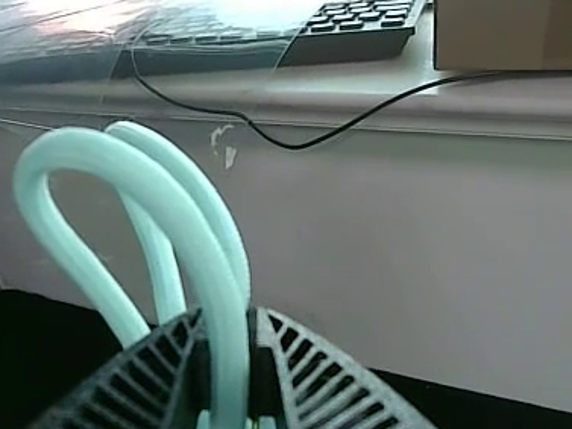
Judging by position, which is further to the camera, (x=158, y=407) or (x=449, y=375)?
(x=449, y=375)

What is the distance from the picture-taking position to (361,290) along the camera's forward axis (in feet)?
1.725

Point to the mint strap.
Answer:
[99,150]

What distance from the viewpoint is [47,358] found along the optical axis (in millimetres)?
677

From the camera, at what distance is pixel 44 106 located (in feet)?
1.636

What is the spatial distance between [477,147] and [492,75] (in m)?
0.043

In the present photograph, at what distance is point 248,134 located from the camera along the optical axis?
477mm

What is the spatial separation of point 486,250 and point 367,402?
0.374 meters

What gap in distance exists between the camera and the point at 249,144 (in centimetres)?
48.3

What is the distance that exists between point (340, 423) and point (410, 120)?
33.4cm

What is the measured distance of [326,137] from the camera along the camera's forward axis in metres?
0.435

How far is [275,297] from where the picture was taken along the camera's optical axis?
1.864ft

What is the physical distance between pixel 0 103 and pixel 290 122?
22.0 cm

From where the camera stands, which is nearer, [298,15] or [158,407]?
[158,407]

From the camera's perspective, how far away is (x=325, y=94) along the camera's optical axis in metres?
0.425

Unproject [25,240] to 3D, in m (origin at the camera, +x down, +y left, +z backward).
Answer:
(0.026, 0.263, -0.685)

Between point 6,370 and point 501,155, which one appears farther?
point 6,370

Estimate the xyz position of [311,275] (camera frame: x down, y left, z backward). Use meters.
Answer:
(0.048, -0.020, -0.539)
